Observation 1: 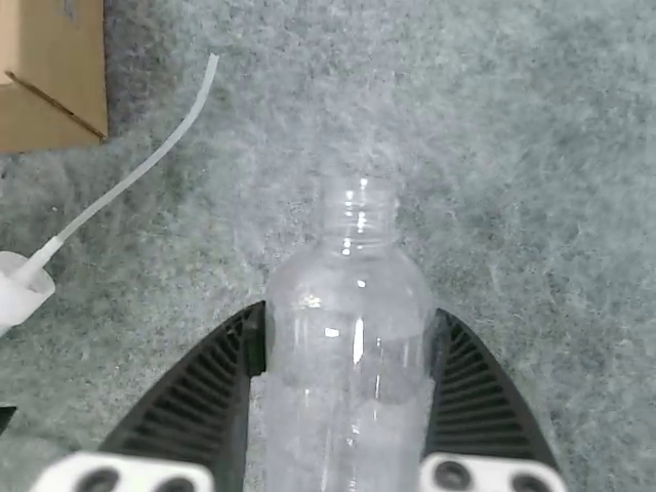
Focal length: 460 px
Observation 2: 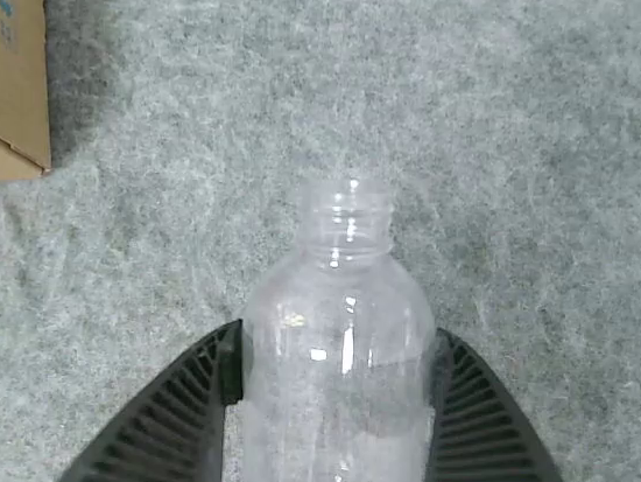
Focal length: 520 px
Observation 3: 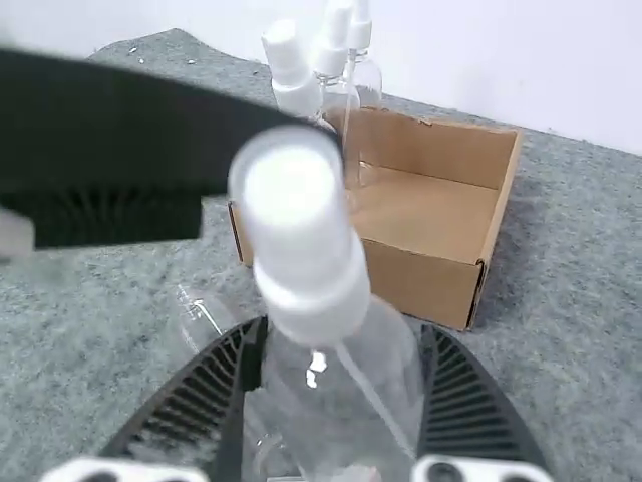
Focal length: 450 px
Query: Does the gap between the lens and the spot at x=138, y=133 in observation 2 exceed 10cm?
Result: yes
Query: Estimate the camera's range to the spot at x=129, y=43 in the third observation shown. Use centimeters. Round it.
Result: 63
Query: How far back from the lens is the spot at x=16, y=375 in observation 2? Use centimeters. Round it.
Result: 18
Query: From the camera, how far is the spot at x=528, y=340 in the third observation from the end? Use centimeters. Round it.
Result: 17
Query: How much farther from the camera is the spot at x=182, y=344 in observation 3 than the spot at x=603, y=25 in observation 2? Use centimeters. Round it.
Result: 6
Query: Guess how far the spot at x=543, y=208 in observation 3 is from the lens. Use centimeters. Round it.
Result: 33
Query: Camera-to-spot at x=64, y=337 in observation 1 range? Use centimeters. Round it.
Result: 18
